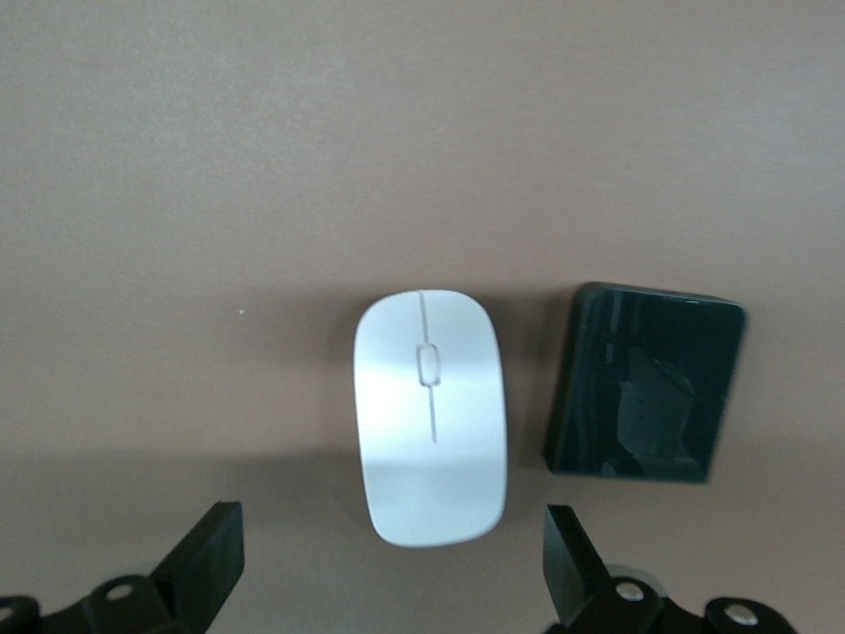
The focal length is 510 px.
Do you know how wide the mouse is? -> about 0.059 m
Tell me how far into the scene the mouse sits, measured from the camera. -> about 0.200 m
